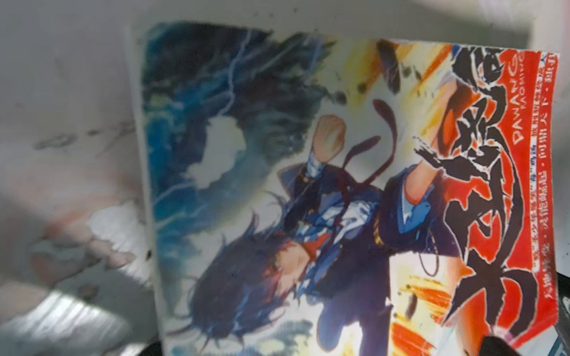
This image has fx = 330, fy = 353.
- Does the spot at pixel x=521, y=124 appear deeper in the image than the spot at pixel x=63, y=35?
A. No
B. Yes
- B
- The spot at pixel x=489, y=67 vs the spot at pixel x=201, y=287, which is nearer the lens?
A. the spot at pixel x=489, y=67
B. the spot at pixel x=201, y=287
- B
- Tell me: the spot at pixel x=489, y=86 or the spot at pixel x=220, y=354, which is nearer the camera?
A. the spot at pixel x=489, y=86
B. the spot at pixel x=220, y=354
- B
